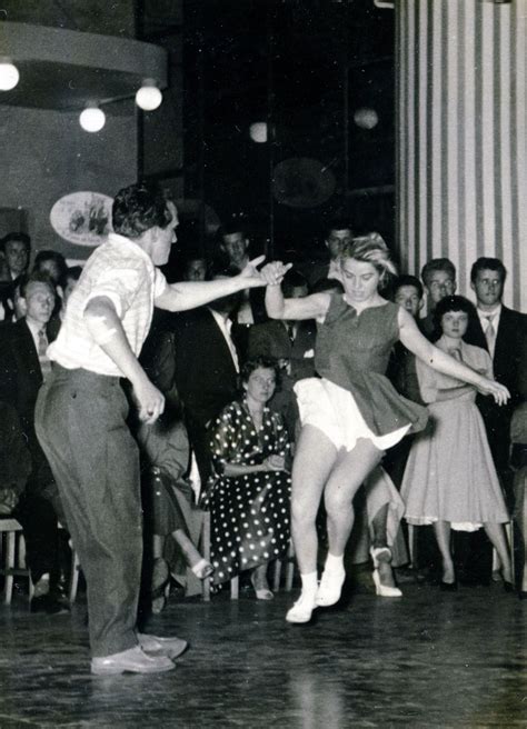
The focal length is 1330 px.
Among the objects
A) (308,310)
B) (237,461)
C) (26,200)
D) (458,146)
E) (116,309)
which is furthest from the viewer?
(26,200)

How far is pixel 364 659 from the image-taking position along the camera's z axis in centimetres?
509

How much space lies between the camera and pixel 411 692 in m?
4.45

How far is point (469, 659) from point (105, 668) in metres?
1.39

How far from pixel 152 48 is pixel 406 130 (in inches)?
128

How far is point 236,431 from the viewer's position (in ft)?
23.1

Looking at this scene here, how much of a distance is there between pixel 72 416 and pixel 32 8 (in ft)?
28.4

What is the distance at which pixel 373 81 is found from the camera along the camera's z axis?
1345cm

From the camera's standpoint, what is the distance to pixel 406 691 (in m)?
4.46

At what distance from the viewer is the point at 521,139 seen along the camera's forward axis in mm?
8234

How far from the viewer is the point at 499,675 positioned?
477cm

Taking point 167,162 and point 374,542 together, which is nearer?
point 374,542

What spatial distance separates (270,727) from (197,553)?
2675 millimetres

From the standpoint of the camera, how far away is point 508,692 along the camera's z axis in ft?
14.6

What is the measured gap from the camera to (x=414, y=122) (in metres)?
8.70

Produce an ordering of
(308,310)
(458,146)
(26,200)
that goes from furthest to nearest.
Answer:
(26,200)
(458,146)
(308,310)

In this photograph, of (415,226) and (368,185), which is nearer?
(415,226)

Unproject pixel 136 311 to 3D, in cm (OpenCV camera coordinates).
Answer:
(-45, -19, 472)

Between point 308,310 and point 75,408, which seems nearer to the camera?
point 75,408

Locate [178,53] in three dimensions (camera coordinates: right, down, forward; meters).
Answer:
(-0.93, -3.40, 14.52)

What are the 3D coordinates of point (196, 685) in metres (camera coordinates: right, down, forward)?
(-0.23, 1.11, 4.59)

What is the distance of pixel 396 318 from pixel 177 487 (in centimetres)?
174

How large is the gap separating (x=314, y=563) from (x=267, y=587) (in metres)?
1.54
